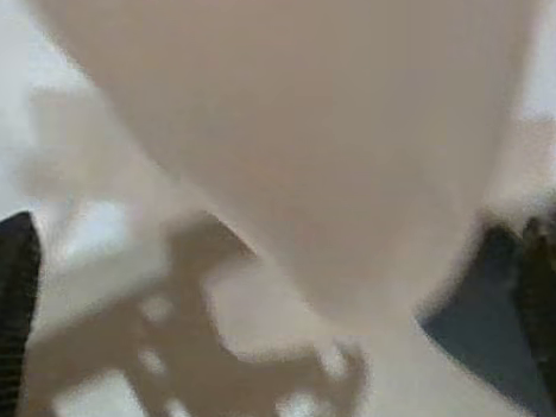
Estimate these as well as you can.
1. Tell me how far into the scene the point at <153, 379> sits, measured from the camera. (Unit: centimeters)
68.5
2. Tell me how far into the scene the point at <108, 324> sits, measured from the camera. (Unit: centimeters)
67.1
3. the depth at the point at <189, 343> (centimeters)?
68.6
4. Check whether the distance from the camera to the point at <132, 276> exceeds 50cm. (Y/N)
Y
